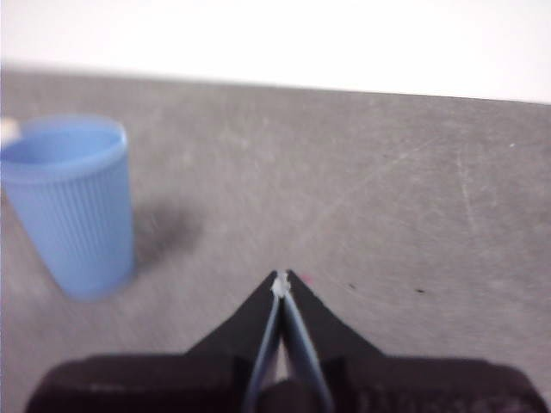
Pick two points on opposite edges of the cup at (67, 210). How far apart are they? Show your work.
Real size ≈ 12.9 cm
Endpoints: (61, 118), (74, 297)
Apparent size = √((74 - 61)² + (297 - 118)²) = 179 px
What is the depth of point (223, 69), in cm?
72.6
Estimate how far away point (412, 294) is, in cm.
29.6
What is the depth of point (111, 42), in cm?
71.7
